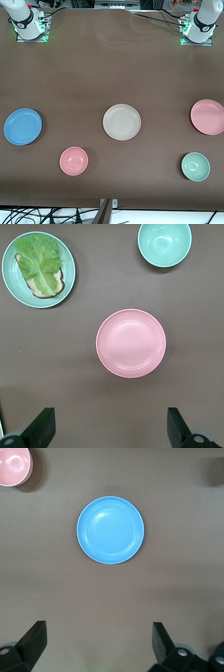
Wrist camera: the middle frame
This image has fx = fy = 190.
> How far away does the pink plate located at 131,343 sit from the point where this was shot in metres? Reply in plain English.
Somewhere near 0.560 m.
> How far from the camera would you say the spot at 61,400 is in metres? Reply in plain English.
About 0.598 m from the camera.
> Depth of the spot at 156,332 from the viewer in metres? Reply in plain English.
Approximately 0.541 m.
> Estimate, in the real 3D scene, the distance from the pink plate located at 131,343 to the spot at 157,283. Measure in metres. Reply in plain English.
Estimated: 0.187 m.
> Estimate the real-world distance between the spot at 156,332 and the spot at 194,312. Measure in metres. Reply in plain English.
The distance is about 0.125 m.
> distance camera the spot at 103,372
Measure in metres. Reply in plain English.
Looks like 0.579 m.
